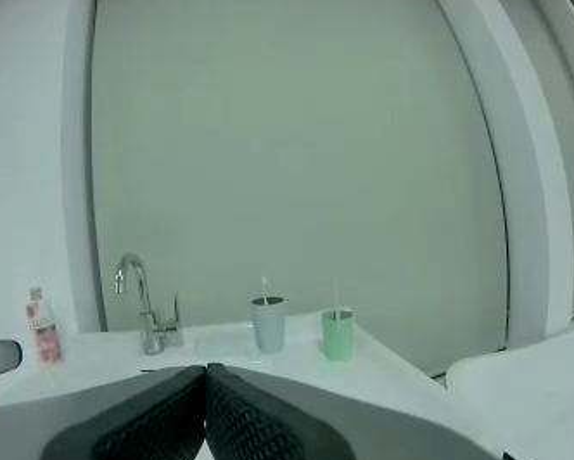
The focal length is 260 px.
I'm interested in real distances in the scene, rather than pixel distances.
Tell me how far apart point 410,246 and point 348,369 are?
0.527 m

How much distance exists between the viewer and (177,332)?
55.1 cm

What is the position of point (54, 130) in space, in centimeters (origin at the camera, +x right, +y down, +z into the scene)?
(-67.7, -31.8, 55.3)

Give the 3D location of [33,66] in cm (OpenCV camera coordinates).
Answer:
(-83.1, -60.3, 54.1)

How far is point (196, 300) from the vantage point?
0.761m

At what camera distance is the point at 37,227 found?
535 mm

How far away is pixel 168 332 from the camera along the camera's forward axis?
542 mm

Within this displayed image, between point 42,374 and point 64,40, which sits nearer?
point 42,374

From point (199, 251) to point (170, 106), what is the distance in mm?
507

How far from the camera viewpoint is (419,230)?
0.880m

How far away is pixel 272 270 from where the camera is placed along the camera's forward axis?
801 mm

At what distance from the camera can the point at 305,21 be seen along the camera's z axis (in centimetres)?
85.7

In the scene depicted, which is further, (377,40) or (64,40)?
(377,40)

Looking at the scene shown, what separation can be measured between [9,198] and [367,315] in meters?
1.227

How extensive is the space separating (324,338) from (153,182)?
26.40 inches

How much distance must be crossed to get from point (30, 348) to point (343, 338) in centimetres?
86.2

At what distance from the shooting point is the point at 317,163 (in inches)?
32.88

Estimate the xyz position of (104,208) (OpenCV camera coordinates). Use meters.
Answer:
(-0.599, -0.077, 0.724)

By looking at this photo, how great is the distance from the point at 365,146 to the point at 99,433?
0.932 metres

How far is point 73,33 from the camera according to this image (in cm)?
61.4

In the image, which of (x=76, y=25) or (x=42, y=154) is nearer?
(x=42, y=154)
